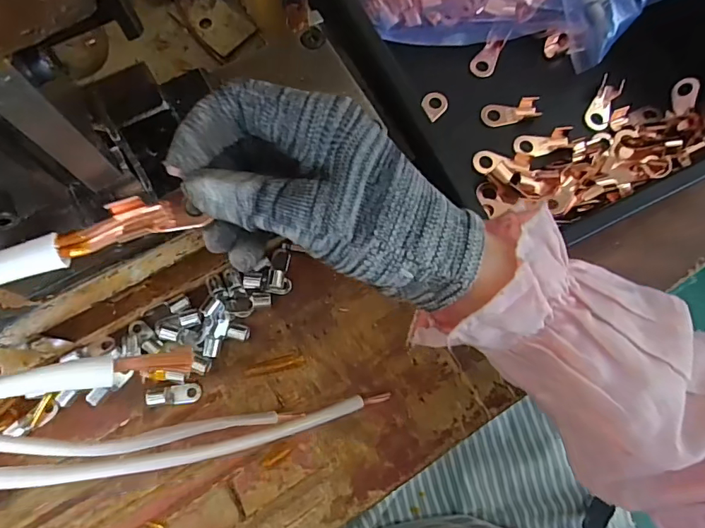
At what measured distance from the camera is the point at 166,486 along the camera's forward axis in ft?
0.966

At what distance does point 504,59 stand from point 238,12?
8.37 inches

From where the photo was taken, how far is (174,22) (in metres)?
0.365

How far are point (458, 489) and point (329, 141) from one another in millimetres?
394

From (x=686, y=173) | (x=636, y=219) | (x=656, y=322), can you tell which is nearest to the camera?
(x=656, y=322)

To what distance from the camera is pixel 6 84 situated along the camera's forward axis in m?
0.126

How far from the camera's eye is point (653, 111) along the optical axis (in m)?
0.358

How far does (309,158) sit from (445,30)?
9.81 inches

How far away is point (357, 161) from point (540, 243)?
0.088 metres

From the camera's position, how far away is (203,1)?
0.368m

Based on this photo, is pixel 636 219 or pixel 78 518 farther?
pixel 636 219

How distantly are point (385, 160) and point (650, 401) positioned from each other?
0.150 metres

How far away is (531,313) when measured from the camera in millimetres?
193

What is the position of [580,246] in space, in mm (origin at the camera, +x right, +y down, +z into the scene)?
(163, -12, 335)

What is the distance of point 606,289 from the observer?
21.3 centimetres

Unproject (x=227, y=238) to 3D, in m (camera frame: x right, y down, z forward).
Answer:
(-0.054, -0.011, 0.202)

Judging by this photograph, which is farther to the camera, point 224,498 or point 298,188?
point 224,498

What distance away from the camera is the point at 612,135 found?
1.160ft

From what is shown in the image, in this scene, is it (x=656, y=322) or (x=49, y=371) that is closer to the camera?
(x=49, y=371)

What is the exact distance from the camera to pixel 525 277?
187 mm

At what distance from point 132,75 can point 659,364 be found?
269mm

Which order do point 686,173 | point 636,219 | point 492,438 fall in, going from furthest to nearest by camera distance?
point 492,438
point 636,219
point 686,173

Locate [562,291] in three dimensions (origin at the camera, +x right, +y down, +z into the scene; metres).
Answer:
(0.090, 0.012, 0.201)
